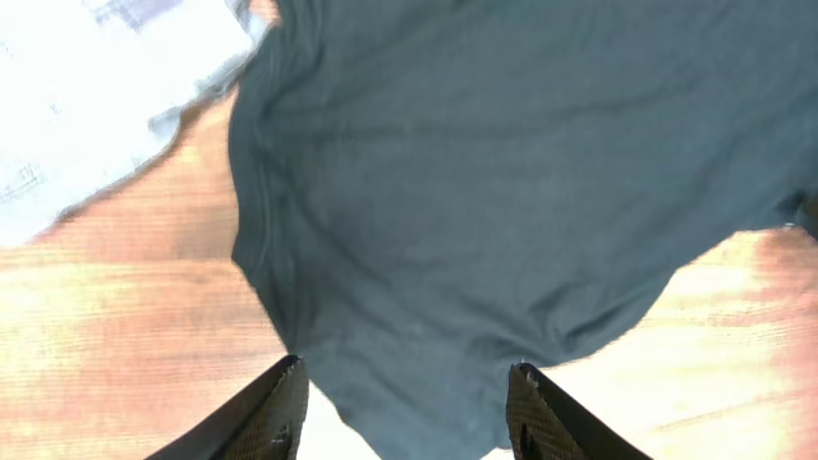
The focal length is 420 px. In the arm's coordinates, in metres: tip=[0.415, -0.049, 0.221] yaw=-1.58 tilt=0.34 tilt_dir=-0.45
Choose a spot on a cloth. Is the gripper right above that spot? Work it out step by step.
Cloth: pixel (111, 63)
Where the gripper would land: (363, 231)
Gap right in the image ~ -0.128 m
Gap up in the image ~ 0.098 m
Image right, in the arm's axes = (cos(yaw), sin(yaw)) = (cos(-1.58), sin(-1.58)) = (-0.009, -1.000)
Image up, in the arm's axes = (-sin(yaw), cos(yaw)) = (1.000, -0.009)
Move = gap right * image right + gap up * image up = -0.128 * (-0.009, -1.000) + 0.098 * (1.000, -0.009) = (0.099, 0.127) m
Goal = tip + move = (0.415, -0.049) + (0.099, 0.127) = (0.514, 0.078) m
Length of the move = sqrt(0.099**2 + 0.127**2) = 0.161 m
Lined up (within 0.02 m)? 0.161 >= 0.02, so no
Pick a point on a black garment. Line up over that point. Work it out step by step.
Black garment: pixel (501, 153)
Where the gripper would land: (363, 231)
Gap right in the image ~ 0.107 m
Gap up in the image ~ 0.060 m
Image right, in the arm's axes = (cos(yaw), sin(yaw)) = (cos(-1.58), sin(-1.58)) = (-0.009, -1.000)
Image up, in the arm's axes = (-sin(yaw), cos(yaw)) = (1.000, -0.009)
Move = gap right * image right + gap up * image up = 0.107 * (-0.009, -1.000) + 0.060 * (1.000, -0.009) = (0.059, -0.108) m
Goal = tip + move = (0.415, -0.049) + (0.059, -0.108) = (0.474, -0.157) m
Length of the move = sqrt(0.059**2 + (-0.108)**2) = 0.123 m
Lined up before moving (within 0.02 m)? 0.123 >= 0.02, so no
